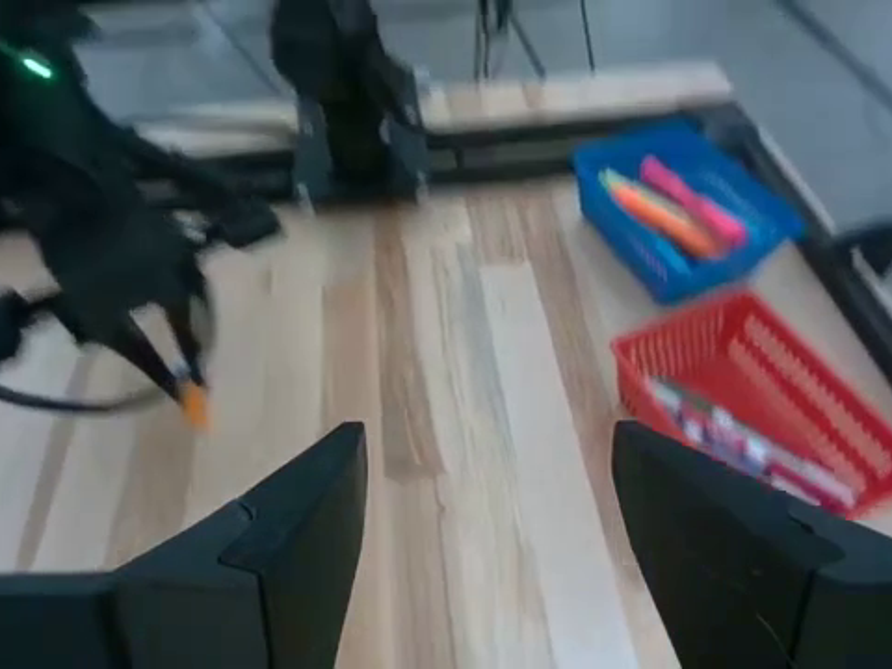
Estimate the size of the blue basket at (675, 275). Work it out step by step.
Real size ≈ 15.7 cm
Edge pixels: (621, 136), (742, 275)
Size in the image = √((742 − 621)² + (275 − 136)²) = 184 px
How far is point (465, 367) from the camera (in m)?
0.447
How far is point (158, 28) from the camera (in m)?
2.619
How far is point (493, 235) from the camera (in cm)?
53.1
